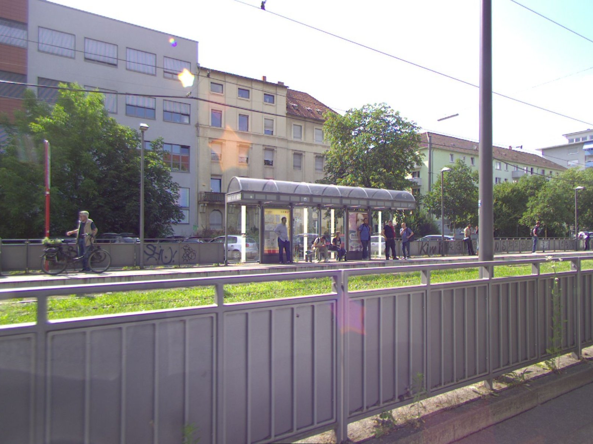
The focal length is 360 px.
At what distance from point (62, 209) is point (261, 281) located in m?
19.0

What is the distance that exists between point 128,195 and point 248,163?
20.7m

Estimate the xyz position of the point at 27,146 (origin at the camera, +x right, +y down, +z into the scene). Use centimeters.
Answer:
(-1740, -471, 2397)

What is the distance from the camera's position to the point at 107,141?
23000 mm

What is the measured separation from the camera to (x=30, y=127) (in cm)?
2139

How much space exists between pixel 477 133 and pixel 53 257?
10.8 m

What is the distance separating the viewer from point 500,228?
4684 cm

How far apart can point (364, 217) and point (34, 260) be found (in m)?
12.3

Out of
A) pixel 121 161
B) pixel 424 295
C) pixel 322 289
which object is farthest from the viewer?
pixel 121 161

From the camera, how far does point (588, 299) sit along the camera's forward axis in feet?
12.0

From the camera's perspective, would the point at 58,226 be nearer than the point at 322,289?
No

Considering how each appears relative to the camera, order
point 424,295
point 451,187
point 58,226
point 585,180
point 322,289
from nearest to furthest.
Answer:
1. point 424,295
2. point 322,289
3. point 58,226
4. point 451,187
5. point 585,180

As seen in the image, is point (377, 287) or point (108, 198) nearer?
point (377, 287)

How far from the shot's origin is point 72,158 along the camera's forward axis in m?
21.6

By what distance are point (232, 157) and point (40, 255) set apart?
31101mm

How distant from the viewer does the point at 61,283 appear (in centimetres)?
902

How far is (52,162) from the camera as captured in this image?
20.0 m

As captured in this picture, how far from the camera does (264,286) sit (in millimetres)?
9399

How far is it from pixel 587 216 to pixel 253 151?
2050 inches

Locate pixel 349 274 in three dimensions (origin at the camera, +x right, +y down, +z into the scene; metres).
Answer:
(1.75, 1.68, 12.04)

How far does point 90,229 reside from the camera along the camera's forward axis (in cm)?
1099

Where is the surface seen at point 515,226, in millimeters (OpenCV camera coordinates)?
(28723, 602, 47371)

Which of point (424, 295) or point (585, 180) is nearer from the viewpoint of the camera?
point (424, 295)
